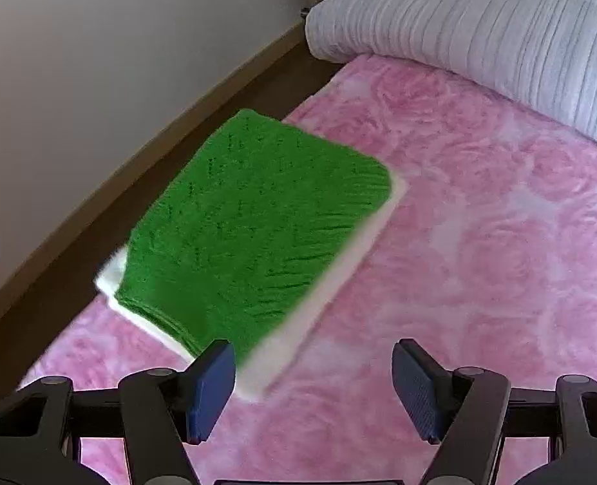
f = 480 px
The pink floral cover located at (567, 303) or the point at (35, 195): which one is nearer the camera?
The pink floral cover located at (567, 303)
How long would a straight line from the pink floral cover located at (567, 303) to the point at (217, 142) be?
Approx. 45.9 centimetres
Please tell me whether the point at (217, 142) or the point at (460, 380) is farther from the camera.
The point at (217, 142)
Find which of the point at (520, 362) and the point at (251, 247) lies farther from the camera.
The point at (251, 247)
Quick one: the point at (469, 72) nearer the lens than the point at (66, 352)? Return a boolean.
False
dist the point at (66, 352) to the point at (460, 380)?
Approx. 59.0 centimetres
